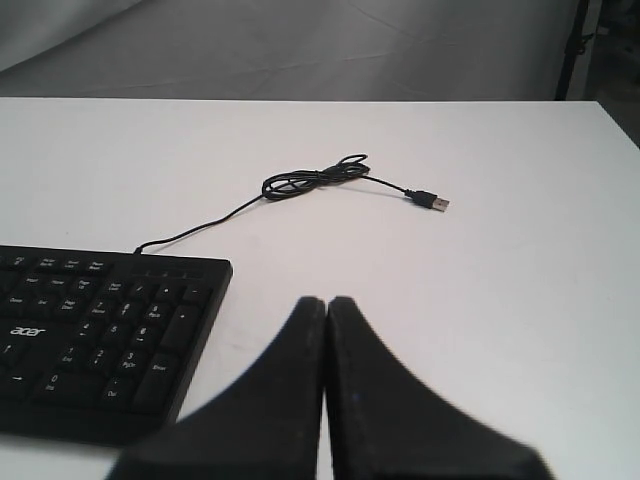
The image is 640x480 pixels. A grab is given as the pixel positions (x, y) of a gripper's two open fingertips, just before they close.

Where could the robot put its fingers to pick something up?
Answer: [[316, 164], [381, 183]]

